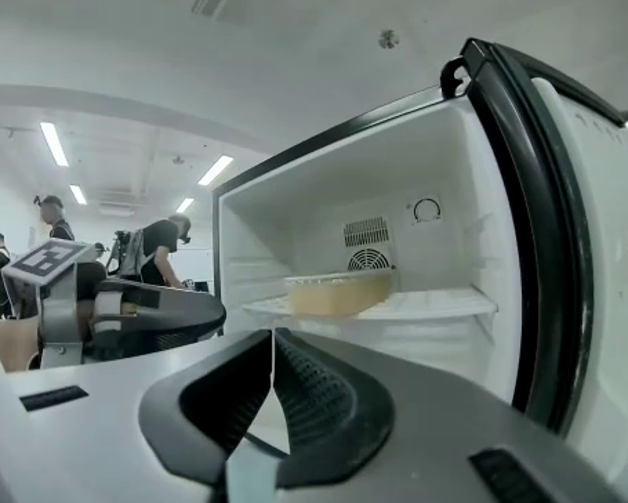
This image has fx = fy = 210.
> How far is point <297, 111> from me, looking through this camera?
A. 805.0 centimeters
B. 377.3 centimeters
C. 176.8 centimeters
C
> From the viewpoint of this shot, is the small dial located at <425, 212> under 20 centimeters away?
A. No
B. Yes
A
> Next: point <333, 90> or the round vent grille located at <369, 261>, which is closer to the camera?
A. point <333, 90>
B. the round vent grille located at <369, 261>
B
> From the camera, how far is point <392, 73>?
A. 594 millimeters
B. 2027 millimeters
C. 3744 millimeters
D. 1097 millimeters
B
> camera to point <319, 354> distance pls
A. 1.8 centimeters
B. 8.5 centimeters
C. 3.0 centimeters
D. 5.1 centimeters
B
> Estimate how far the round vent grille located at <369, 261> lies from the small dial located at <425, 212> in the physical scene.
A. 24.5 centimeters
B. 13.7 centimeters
B
